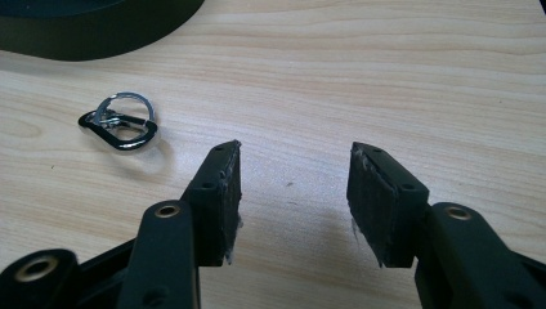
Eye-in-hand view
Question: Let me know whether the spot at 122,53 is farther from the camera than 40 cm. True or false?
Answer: False

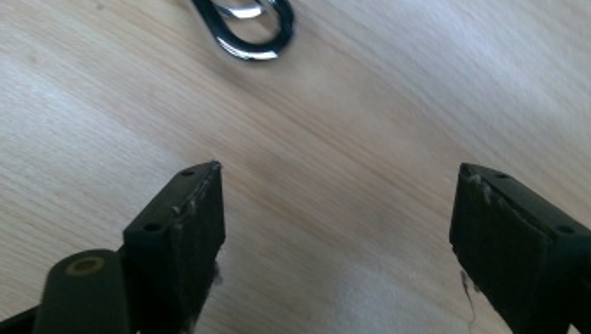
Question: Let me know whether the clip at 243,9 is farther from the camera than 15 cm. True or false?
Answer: False

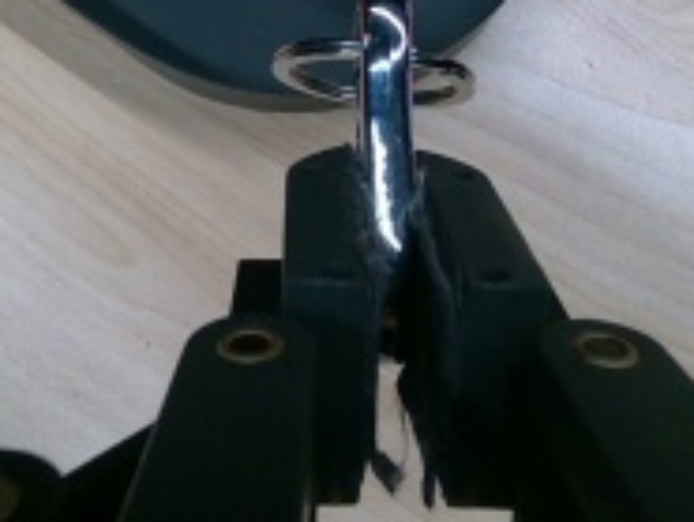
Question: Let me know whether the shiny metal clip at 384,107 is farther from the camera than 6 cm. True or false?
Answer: True

